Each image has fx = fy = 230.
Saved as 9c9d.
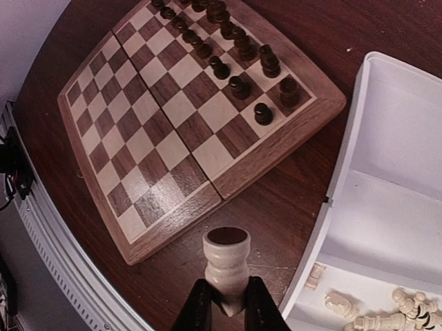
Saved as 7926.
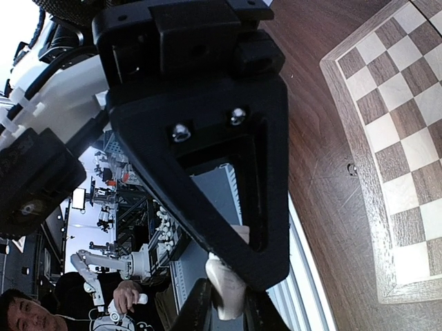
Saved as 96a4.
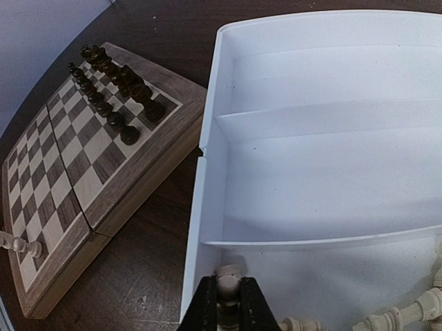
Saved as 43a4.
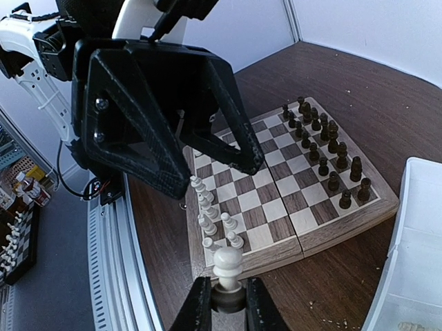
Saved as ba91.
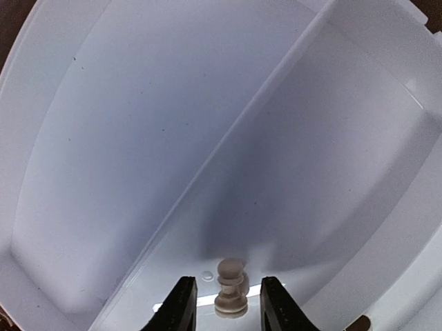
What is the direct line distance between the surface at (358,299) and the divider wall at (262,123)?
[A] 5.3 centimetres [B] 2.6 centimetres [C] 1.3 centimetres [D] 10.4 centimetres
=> D
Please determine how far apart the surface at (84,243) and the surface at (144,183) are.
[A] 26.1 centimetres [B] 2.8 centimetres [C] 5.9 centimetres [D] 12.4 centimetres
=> C
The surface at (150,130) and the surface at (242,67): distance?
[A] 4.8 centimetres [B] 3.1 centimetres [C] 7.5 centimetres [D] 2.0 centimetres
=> A
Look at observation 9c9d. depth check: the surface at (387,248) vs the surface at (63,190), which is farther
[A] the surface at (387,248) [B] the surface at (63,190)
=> B
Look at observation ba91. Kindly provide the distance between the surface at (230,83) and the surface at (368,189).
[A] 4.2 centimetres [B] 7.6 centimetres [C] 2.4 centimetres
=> B
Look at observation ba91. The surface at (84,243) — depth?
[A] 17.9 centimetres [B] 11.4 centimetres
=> B
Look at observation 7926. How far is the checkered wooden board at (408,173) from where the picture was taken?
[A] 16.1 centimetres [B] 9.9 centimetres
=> A
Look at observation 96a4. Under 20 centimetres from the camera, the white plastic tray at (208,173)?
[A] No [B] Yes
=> B
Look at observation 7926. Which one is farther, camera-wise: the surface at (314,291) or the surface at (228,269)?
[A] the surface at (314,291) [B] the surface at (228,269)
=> A
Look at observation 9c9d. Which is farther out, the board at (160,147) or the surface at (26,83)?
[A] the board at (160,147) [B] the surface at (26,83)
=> B
